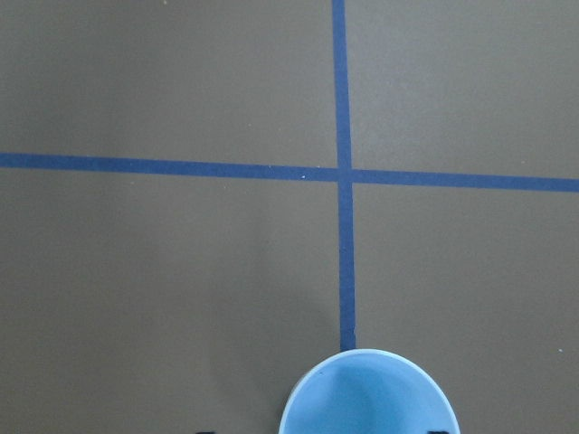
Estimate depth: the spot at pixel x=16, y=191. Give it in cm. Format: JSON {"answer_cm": 26.7}
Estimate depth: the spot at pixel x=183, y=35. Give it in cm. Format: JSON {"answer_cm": 30.4}
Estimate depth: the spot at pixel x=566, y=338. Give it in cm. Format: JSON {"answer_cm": 27.2}
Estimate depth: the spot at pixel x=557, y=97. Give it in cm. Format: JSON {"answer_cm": 31.7}
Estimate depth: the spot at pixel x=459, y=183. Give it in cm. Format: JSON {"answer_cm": 29.3}
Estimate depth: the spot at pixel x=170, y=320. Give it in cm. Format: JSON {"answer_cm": 25.5}
